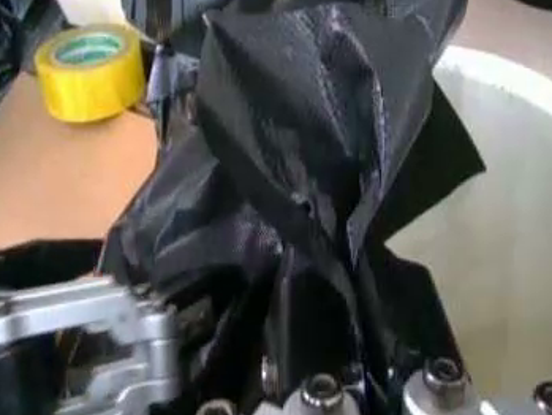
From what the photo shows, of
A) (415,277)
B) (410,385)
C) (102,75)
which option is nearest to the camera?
(410,385)

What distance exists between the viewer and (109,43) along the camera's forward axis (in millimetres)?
659

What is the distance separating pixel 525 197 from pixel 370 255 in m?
0.157

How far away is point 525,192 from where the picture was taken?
0.241 metres

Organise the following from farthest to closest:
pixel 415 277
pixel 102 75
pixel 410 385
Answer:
1. pixel 102 75
2. pixel 415 277
3. pixel 410 385

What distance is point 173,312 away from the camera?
0.160 m

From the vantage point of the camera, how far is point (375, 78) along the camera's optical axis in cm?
12.4

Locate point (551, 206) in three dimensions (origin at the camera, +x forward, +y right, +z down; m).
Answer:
(0.231, 0.126, 0.000)

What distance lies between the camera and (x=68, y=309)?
15.5cm

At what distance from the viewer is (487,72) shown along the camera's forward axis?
240 millimetres

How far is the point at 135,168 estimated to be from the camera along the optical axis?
585 mm

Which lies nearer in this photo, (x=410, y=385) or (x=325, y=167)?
(x=410, y=385)

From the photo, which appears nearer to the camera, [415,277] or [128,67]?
[415,277]

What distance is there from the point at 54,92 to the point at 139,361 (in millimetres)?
528

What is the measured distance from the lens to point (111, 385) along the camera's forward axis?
0.543ft

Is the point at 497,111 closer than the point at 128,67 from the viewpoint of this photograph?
Yes

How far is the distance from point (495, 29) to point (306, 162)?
0.343 metres

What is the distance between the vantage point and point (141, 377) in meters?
0.166

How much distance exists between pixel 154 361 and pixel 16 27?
769mm

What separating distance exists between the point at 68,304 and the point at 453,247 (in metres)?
0.201

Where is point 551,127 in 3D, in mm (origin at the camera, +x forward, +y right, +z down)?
(220, 119, -26)

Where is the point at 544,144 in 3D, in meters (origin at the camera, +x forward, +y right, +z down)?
(0.226, 0.120, -0.021)

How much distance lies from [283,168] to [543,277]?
0.177m
